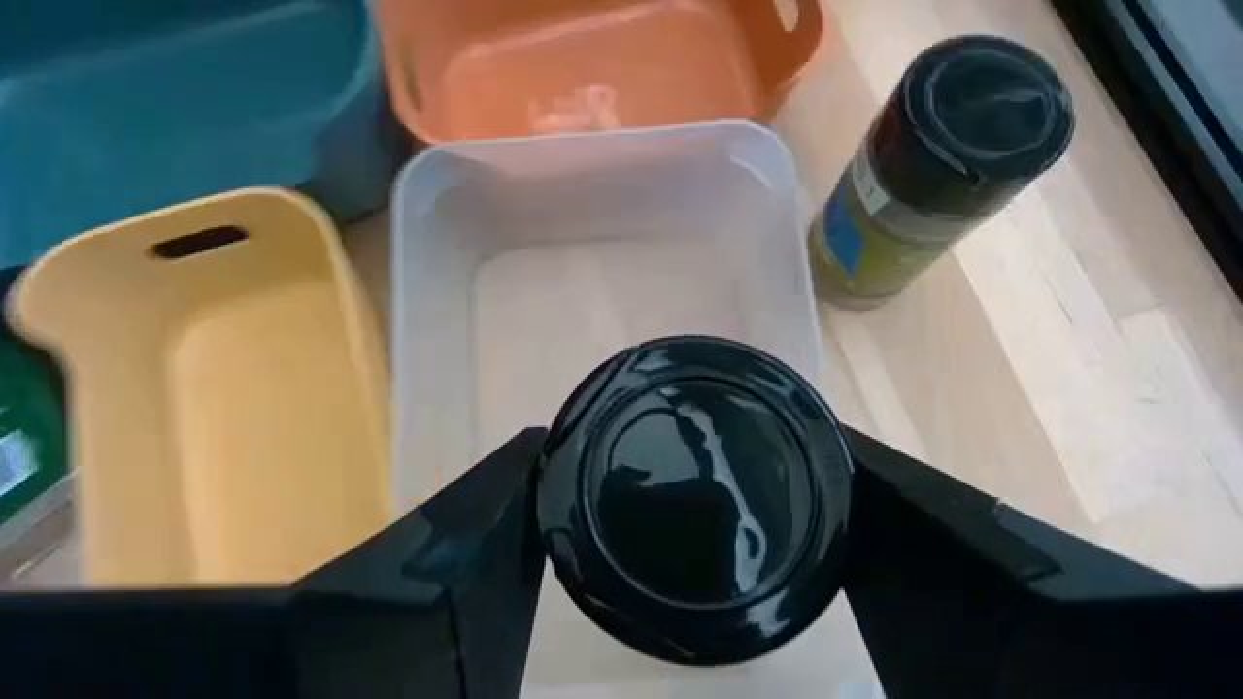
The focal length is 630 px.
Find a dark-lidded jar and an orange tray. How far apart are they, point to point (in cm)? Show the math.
Dark-lidded jar: pixel (974, 127), depth ≈ 16.0 cm
Orange tray: pixel (533, 66), depth ≈ 28.3 cm
Difference in the image plane ≈ 14.9 cm
Depth difference = 28.3 - 16.0 = 12.3 cm
Total distance = √(difference in the image plane² + depth difference²) = √(14.9² + 12.3²) = 19.3 cm
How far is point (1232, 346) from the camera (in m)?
0.251
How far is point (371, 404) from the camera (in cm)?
18.9
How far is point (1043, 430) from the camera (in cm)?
24.4
